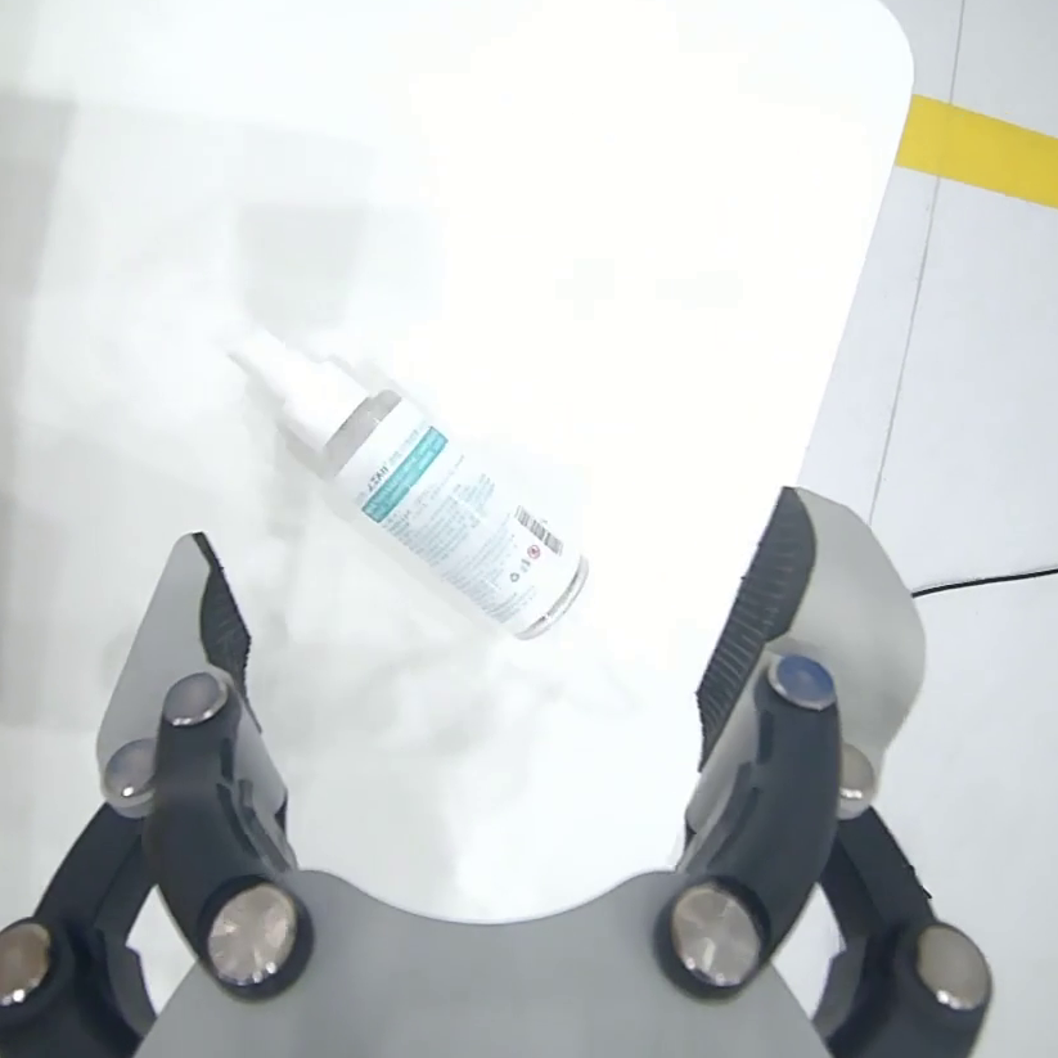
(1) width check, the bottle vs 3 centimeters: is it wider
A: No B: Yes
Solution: B
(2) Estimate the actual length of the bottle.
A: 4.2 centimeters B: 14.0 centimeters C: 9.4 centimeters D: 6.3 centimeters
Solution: B
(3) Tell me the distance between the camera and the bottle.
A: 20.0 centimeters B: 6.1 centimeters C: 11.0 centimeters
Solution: A
